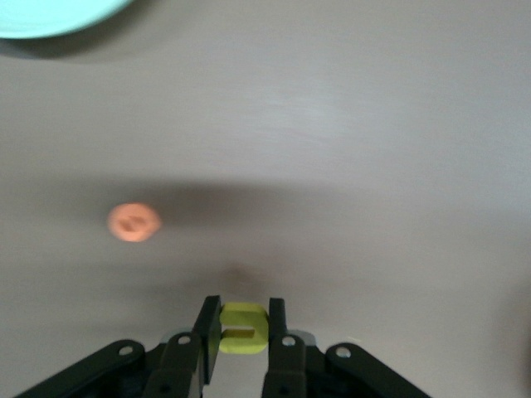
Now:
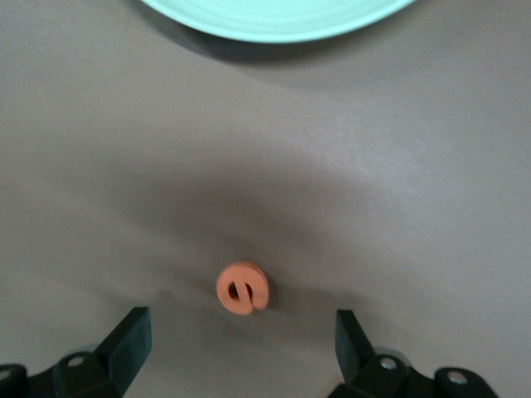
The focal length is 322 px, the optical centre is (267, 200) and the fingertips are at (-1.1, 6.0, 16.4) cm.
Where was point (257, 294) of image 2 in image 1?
[149, 220]
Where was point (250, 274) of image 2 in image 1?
[134, 208]
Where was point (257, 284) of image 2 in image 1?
[144, 214]
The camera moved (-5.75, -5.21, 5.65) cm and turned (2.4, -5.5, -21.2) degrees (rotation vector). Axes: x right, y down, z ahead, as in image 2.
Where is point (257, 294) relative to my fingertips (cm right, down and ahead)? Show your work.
Match in image 1: (149, 220)
Lens distortion: small
Corrected for the turn = (149, 220) rotated by (-2.4, 5.5, 21.2) degrees = (181, 195)
Parallax in y = 195 - 294 = -99 px
Pixels from centre = 195 - 200 = -5 px
Depth = (focal length * move down - pixels from centre * move ahead) / parallax = (322 * (-5.21) - (-5) * 5.65) / (-99) = (-1677.62 - (-28.25)) / (-99) = -1649.37 / (-99) = 16.7 cm
Right of the camera = (x - centre x) * depth / focal length = (257 - 267) * 16.7 / 322 = -0.5 cm
Down from the camera = (y - centre y) * depth / focal length = (294 - 200) * 16.7 / 322 = 4.9 cm
From the fingertips = (right, down, depth) - fingertips = (-0.5, 4.9, 16.7) - (-1.1, 6.0, 16.4) = (0.6, -1.1, 0.3) cm
Between the fingers? maybe
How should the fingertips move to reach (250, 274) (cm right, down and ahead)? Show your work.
Match in image 1: (134, 208)
Lens distortion: small
Corrected for the turn = (134, 208) rotated by (-2.4, 5.5, 21.2) degrees = (172, 179)
Parallax in y = 179 - 274 = -95 px
Pixels from centre = 179 - 200 = -21 px
Depth = (focal length * move down - pixels from centre * move ahead) / parallax = (322 * (-5.21) - (-21) * 5.65) / (-95) = (-1677.62 - (-118.65)) / (-95) = -1558.97 / (-95) = 16.4 cm
Right of the camera = (x - centre x) * depth / focal length = (250 - 267) * 16.4 / 322 = -0.9 cm
Down from the camera = (y - centre y) * depth / focal length = (274 - 200) * 16.4 / 322 = 3.8 cm
From the fingertips = (right, down, depth) - fingertips = (-0.9, 3.8, 16.4) - (-1.1, 6.0, 16.4) = (0.2, -2.2, 0.0) cm
Between the fingers? no
